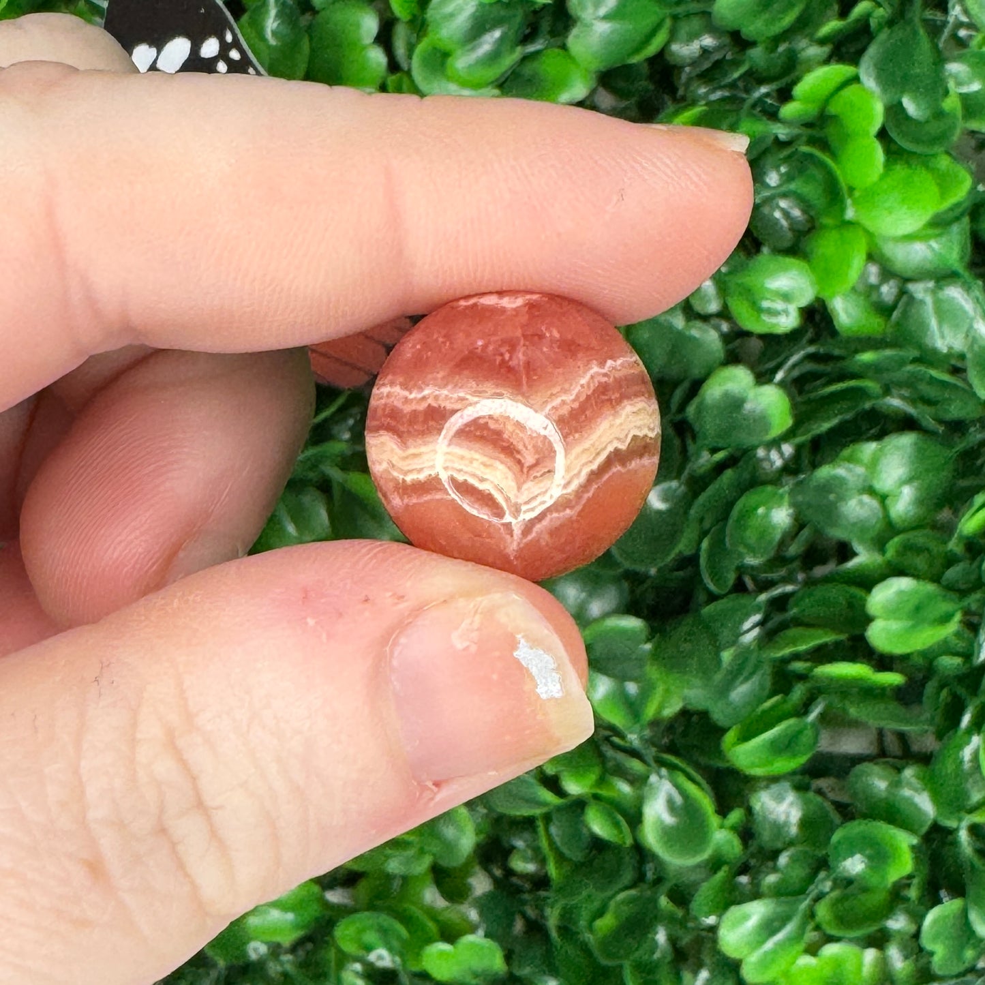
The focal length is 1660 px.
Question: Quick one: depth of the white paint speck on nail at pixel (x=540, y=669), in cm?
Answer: Roughly 11.9 cm from the viewpoint.

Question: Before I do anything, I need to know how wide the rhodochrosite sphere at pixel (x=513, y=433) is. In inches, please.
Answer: 0.8 in or so.

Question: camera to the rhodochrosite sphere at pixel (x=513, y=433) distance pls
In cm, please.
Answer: That's 12.0 cm.

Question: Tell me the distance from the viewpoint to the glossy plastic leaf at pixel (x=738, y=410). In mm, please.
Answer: Around 145 mm.

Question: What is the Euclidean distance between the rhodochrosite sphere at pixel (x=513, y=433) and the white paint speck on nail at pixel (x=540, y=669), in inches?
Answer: Roughly 0.7 in.

